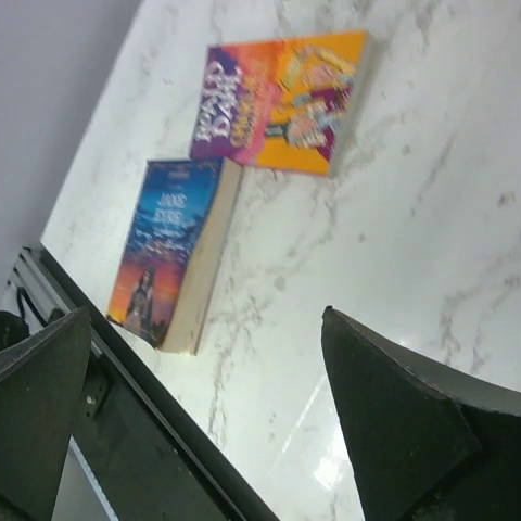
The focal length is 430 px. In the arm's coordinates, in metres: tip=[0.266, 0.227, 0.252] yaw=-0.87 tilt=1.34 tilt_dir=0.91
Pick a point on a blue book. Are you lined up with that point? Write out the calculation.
Blue book: at (175, 243)
Where the gripper would land if lowered vertically: (413, 378)
Error right in the image ≈ -0.210 m
Error up in the image ≈ 0.162 m
Image right, in the arm's axes = (cos(yaw), sin(yaw)) = (cos(-0.87), sin(-0.87)) = (0.645, -0.764)
Image up, in the arm's axes = (-sin(yaw), cos(yaw)) = (0.764, 0.645)
Move = error right × image right + error up × image up = -0.210 × (0.645, -0.764) + 0.162 × (0.764, 0.645) = (-0.012, 0.265) m
Target = tip + move = (0.266, 0.227) + (-0.012, 0.265) = (0.254, 0.492) m
Length of the move = √((-0.012)² + 0.265²) = 0.265 m
Lined up (within 0.02 m)? 0.265 ≥ 0.02, so no
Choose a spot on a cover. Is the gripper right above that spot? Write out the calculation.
Cover: at (274, 94)
Where the gripper would land if lowered vertically: (413, 378)
Error right in the image ≈ -0.070 m
Error up in the image ≈ 0.281 m
Image right, in the arm's axes = (cos(yaw), sin(yaw)) = (cos(-0.87), sin(-0.87)) = (0.645, -0.764)
Image up, in the arm's axes = (-sin(yaw), cos(yaw)) = (0.764, 0.645)
Move = error right × image right + error up × image up = -0.070 × (0.645, -0.764) + 0.281 × (0.764, 0.645) = (0.170, 0.235) m
Target = tip + move = (0.266, 0.227) + (0.170, 0.235) = (0.436, 0.462) m
Length of the move = √(0.170² + 0.235²) = 0.290 m
Lined up (within 0.02 m)? 0.290 ≥ 0.02, so no
